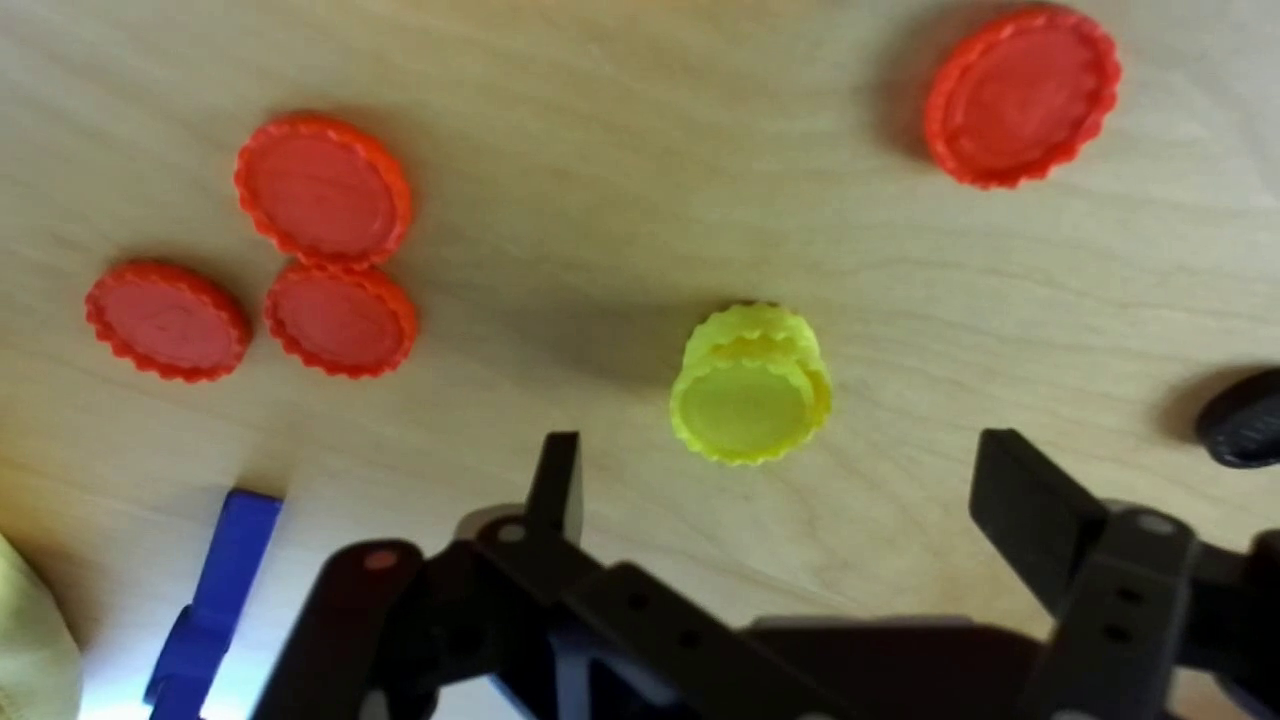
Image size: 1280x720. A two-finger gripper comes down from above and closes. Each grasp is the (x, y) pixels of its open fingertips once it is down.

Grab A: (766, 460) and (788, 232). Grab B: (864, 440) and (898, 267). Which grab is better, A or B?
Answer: A

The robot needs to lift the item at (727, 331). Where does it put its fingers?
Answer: [[625, 381], [869, 346]]

